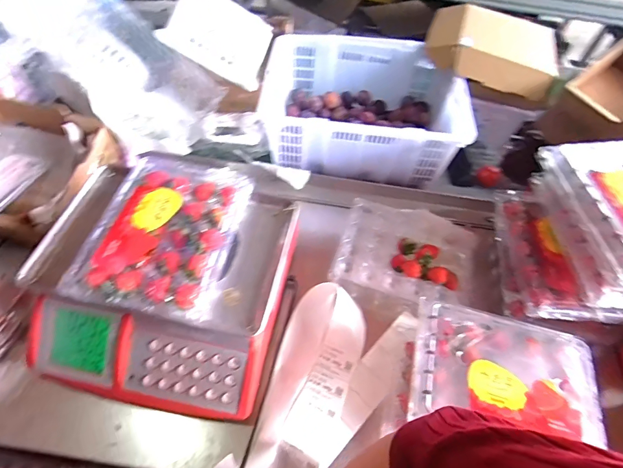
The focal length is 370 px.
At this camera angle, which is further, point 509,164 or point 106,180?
point 509,164

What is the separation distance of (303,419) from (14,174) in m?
0.648

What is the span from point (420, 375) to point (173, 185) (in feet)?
1.407

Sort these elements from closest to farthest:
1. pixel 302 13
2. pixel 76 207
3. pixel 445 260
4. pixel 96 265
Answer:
pixel 96 265 → pixel 76 207 → pixel 445 260 → pixel 302 13

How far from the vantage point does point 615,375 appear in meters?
0.608

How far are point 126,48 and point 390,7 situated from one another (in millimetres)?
1617

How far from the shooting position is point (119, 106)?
0.752 meters

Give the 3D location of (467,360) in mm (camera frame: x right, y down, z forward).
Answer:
(207, 167, 487)

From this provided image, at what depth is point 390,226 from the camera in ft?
2.230

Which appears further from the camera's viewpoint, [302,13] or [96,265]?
[302,13]

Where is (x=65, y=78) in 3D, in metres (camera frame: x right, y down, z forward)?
(-0.458, -0.288, 0.683)

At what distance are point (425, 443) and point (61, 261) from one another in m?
0.508

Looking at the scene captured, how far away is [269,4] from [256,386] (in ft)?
7.195

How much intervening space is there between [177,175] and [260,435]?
394 mm

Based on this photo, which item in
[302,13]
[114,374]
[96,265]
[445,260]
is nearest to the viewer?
[96,265]

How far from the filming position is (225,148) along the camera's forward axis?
2.638ft

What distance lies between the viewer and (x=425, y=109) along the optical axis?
0.863m

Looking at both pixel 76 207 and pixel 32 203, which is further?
pixel 32 203

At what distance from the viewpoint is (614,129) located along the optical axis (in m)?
0.627

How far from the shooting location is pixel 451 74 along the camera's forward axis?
2.424 feet

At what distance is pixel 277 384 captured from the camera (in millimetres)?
547

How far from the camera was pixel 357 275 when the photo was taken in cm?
64.8

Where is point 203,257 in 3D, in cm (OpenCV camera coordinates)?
(-14.1, 3.0, 47.7)
